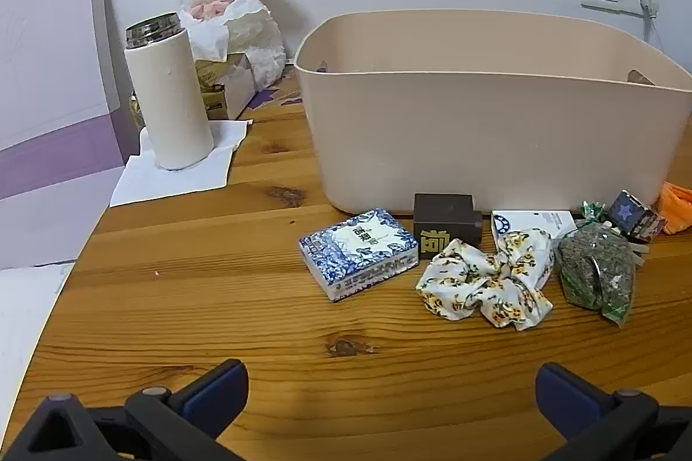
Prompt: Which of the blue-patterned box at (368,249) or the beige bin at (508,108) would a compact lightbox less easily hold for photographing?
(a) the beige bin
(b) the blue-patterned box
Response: a

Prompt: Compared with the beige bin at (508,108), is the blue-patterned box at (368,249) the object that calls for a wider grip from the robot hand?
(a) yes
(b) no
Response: b

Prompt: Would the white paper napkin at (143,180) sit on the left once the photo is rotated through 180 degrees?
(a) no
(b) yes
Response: a

